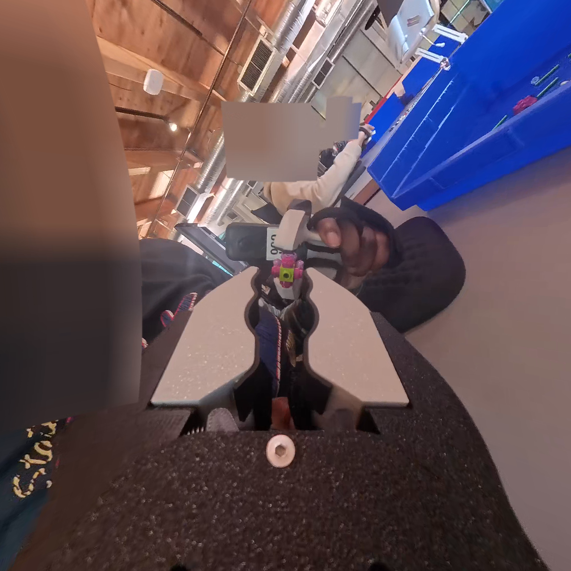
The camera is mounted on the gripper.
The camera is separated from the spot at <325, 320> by 90 millimeters.
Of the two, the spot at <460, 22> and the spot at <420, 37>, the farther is the spot at <460, 22>.
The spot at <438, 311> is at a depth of 196 millimeters.
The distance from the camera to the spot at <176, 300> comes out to 261 millimeters.
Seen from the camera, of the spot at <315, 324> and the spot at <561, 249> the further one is the spot at <561, 249>.
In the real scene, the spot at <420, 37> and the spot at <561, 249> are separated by 1218 millimeters, point to point.
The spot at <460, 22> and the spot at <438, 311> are 6579 millimeters apart.
